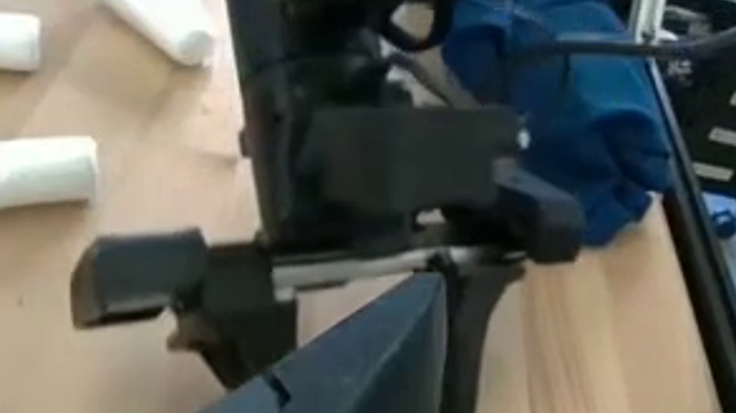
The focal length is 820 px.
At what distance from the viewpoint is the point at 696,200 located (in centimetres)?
47.5

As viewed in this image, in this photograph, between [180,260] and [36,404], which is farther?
[36,404]

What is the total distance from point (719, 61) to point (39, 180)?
585 millimetres

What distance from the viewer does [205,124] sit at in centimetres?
43.7

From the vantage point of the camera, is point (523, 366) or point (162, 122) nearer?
point (523, 366)

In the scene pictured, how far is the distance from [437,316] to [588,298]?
32.3 centimetres

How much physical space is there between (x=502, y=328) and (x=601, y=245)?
9.1 centimetres

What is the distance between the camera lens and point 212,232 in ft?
1.262

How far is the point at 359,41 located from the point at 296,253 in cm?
7.7

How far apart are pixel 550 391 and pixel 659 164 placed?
0.490ft

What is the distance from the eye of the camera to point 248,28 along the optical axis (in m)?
0.306

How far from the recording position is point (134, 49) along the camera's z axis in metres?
0.471

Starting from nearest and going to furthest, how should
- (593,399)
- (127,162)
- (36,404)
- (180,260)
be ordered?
(180,260)
(36,404)
(593,399)
(127,162)

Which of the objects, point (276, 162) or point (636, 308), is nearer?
point (276, 162)

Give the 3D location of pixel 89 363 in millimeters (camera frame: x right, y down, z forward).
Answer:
(-101, 58, 325)

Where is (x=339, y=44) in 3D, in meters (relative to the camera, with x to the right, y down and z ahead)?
(-0.009, -0.057, 0.288)

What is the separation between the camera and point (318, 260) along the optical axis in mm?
289

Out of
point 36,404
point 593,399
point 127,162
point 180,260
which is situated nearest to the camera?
point 180,260

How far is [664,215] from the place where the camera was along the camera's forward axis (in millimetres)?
467

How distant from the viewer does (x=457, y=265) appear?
299 millimetres

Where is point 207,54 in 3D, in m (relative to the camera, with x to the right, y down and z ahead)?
(-0.086, -0.085, 0.467)

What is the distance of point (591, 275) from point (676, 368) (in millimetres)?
64

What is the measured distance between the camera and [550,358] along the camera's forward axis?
36.9cm
